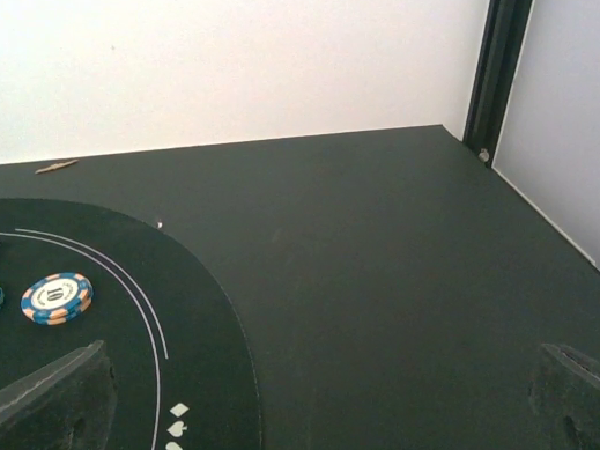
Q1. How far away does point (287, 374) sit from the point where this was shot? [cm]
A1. Point (287, 374) sits about 25 centimetres away.

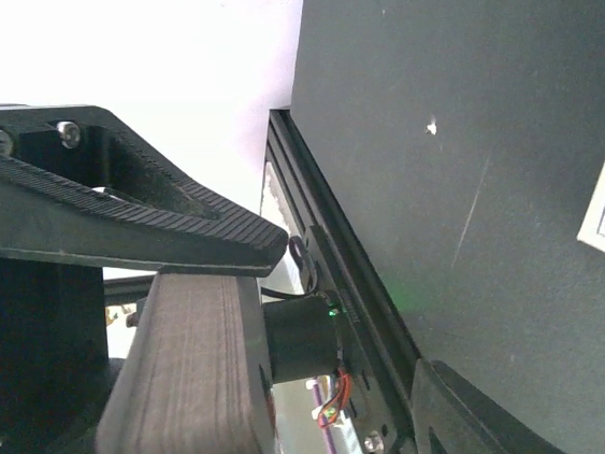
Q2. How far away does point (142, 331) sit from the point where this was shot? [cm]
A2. Point (142, 331) sits about 7 centimetres away.

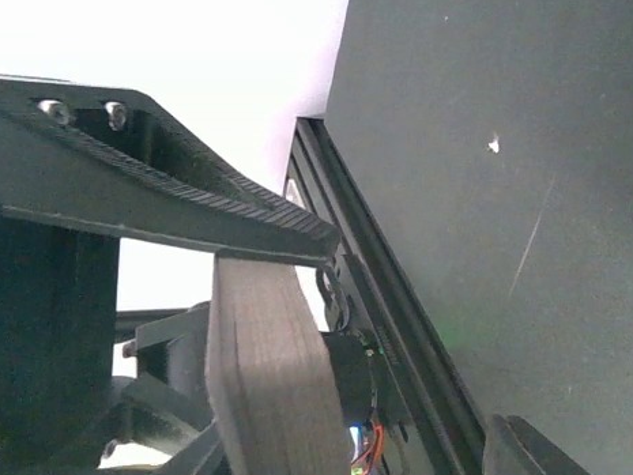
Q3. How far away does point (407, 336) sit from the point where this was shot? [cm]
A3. Point (407, 336) sits about 33 centimetres away.

